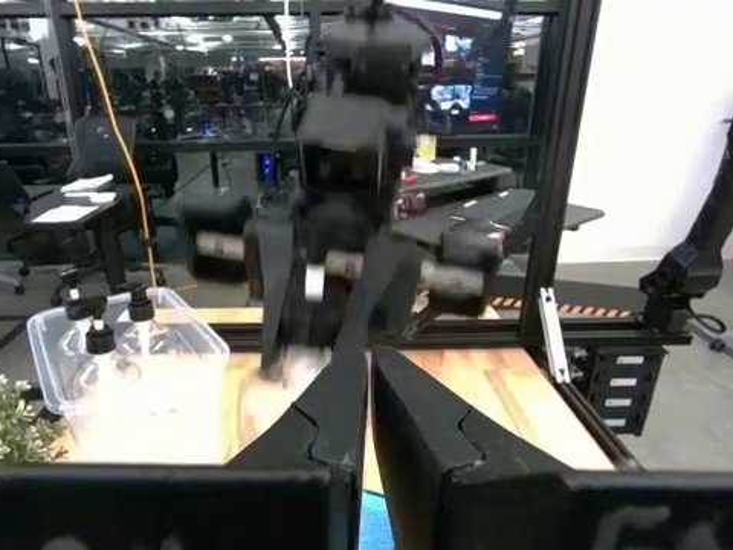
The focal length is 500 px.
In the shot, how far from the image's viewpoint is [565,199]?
0.77m

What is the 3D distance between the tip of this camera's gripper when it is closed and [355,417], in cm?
4.0

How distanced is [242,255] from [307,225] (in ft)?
0.17

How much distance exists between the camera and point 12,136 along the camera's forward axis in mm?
3181

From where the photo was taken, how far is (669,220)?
369.5 cm

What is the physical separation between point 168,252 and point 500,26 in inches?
112.24

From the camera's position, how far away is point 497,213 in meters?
1.39

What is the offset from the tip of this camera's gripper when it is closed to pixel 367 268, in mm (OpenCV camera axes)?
(-1, -24, 145)

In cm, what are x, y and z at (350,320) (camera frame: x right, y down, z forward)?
(-0.8, 2.2, 23.7)

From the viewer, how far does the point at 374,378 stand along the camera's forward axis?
3.58 inches

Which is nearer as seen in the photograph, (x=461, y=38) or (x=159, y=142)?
(x=461, y=38)

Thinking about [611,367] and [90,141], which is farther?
[90,141]

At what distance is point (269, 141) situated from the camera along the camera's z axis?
3.48 metres

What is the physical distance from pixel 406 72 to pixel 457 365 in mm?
615

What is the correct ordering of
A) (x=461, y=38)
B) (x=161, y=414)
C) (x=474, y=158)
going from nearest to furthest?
(x=161, y=414), (x=461, y=38), (x=474, y=158)

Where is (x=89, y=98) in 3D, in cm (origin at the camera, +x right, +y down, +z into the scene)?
(-187.9, -119.8, 319.1)

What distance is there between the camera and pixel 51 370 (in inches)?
19.15

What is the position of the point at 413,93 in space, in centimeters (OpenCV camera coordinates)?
(2.5, -9.8, 27.2)

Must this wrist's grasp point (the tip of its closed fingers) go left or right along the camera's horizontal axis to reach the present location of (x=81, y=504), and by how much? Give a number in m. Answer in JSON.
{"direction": "left", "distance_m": 0.021}

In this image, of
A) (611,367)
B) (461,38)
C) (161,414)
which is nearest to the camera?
(161,414)

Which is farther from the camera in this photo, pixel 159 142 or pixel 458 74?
pixel 159 142

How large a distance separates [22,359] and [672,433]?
2.95 meters

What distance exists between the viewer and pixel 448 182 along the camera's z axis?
152.4 cm

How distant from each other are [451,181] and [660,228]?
2.84 meters

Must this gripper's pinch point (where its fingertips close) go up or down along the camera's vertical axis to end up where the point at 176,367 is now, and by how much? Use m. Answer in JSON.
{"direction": "down", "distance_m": 0.086}

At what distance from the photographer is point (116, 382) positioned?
0.53 metres

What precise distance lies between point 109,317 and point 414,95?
0.50 m
